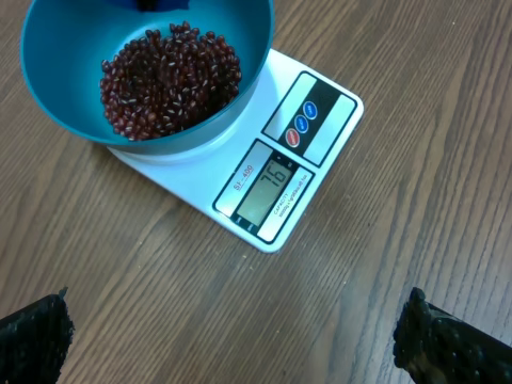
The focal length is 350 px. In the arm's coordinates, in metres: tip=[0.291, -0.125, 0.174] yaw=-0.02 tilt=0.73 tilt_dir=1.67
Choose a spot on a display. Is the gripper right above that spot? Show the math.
Display: at (254, 208)
Spot straight below the gripper: (262, 299)
Offset right in the picture: about -0.005 m
Offset up in the picture: about 0.068 m
Picture right, in the arm's axes = (cos(yaw), sin(yaw)) = (cos(-0.02), sin(-0.02)) = (1.000, -0.020)
Picture up, in the arm's axes = (-sin(yaw), cos(yaw)) = (0.020, 1.000)
Move = offset right * picture right + offset up * picture up = -0.005 * (1.000, -0.020) + 0.068 * (0.020, 1.000) = (-0.004, 0.068) m
Target = tip + move = (0.291, -0.125) + (-0.004, 0.068) = (0.287, -0.057) m
Length of the move = sqrt((-0.004)^2 + 0.068^2) = 0.068 m
Lined up (within 0.02 m)? 0.068 >= 0.02, so no
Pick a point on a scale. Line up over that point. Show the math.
Scale: at (246, 177)
Spot straight below the gripper: (262, 299)
Offset right in the picture: about -0.011 m
Offset up in the picture: about 0.093 m
Picture right, in the arm's axes = (cos(yaw), sin(yaw)) = (cos(-0.02), sin(-0.02)) = (1.000, -0.020)
Picture up, in the arm's axes = (-sin(yaw), cos(yaw)) = (0.020, 1.000)
Move = offset right * picture right + offset up * picture up = -0.011 * (1.000, -0.020) + 0.093 * (0.020, 1.000) = (-0.009, 0.093) m
Target = tip + move = (0.291, -0.125) + (-0.009, 0.093) = (0.282, -0.032) m
Length of the move = sqrt((-0.009)^2 + 0.093^2) = 0.093 m
Lined up before moving (within 0.02 m)? 0.093 >= 0.02, so no
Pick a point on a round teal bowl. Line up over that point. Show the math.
Round teal bowl: at (79, 31)
Spot straight below the gripper: (262, 299)
Offset right in the picture: about -0.137 m
Offset up in the picture: about 0.199 m
Picture right, in the arm's axes = (cos(yaw), sin(yaw)) = (cos(-0.02), sin(-0.02)) = (1.000, -0.020)
Picture up, in the arm's axes = (-sin(yaw), cos(yaw)) = (0.020, 1.000)
Move = offset right * picture right + offset up * picture up = -0.137 * (1.000, -0.020) + 0.199 * (0.020, 1.000) = (-0.133, 0.202) m
Target = tip + move = (0.291, -0.125) + (-0.133, 0.202) = (0.158, 0.077) m
Length of the move = sqrt((-0.133)^2 + 0.202^2) = 0.242 m
Lined up before moving (within 0.02 m)? 0.242 >= 0.02, so no
